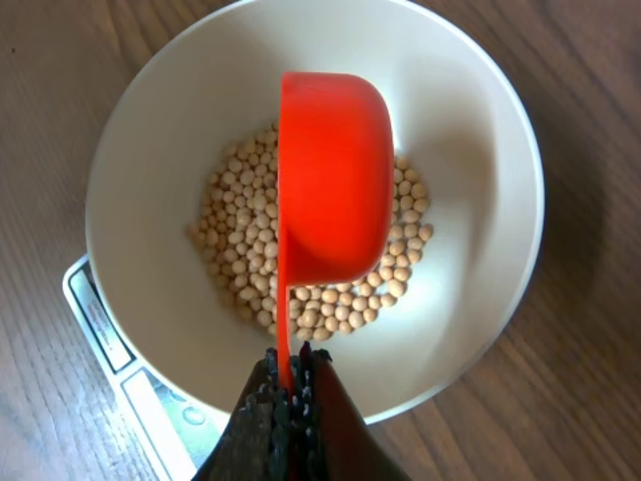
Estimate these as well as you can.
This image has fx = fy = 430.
From where the picture was taken, the scoop near (334, 179) is about 100 millimeters away.
The bowl near (472, 307) has a depth from the camera of 159 millimeters.
In this image, the depth of the beans near (245, 241) is roughly 216 millimeters.
